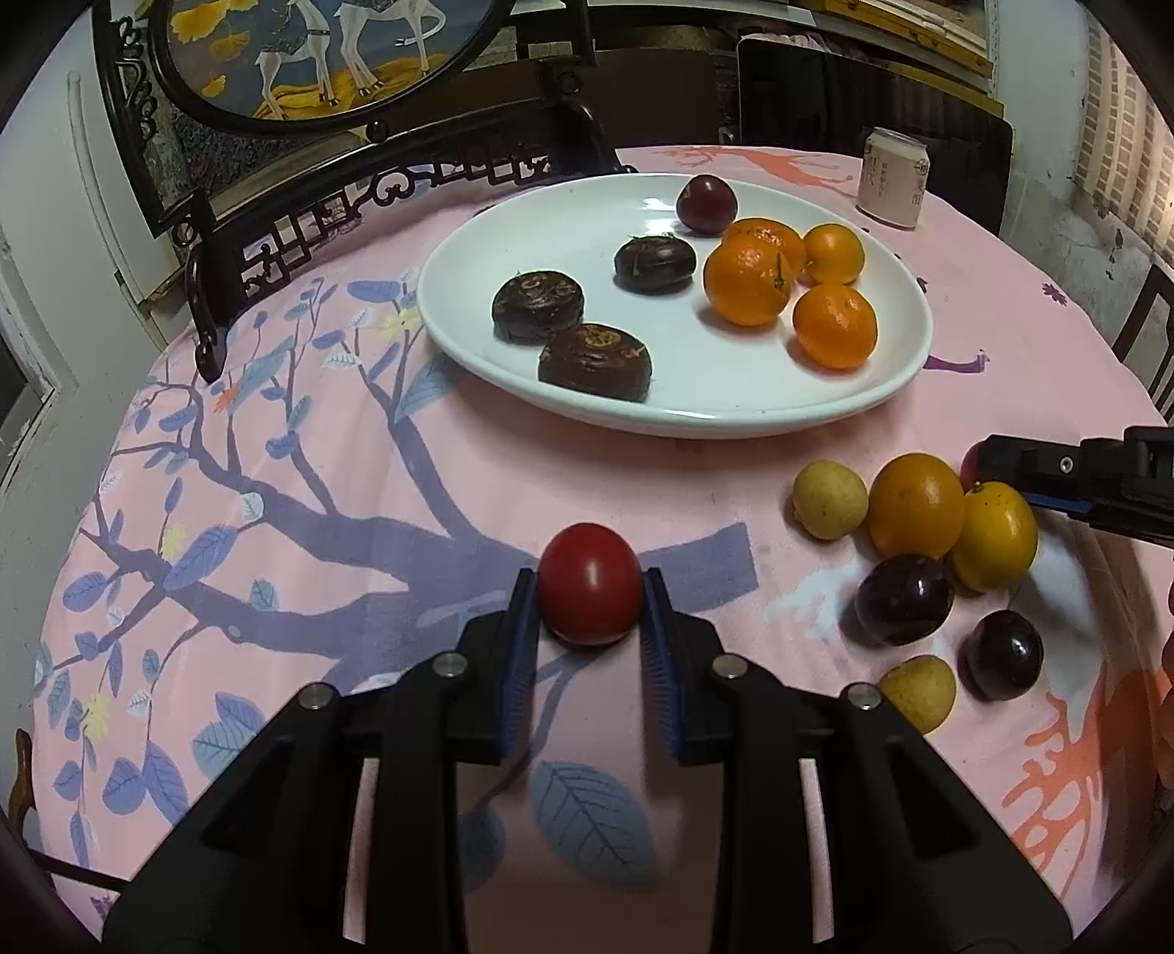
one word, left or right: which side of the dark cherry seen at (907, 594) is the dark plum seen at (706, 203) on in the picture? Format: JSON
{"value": "left"}

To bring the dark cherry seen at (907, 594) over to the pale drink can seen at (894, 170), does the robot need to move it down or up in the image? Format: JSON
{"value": "up"}

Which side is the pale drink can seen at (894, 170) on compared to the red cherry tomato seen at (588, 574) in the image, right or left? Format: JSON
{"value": "right"}

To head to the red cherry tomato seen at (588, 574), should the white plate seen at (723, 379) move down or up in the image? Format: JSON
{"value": "down"}

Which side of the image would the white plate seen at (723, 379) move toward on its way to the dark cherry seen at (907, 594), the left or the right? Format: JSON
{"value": "right"}

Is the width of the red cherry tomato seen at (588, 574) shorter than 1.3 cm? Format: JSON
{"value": false}

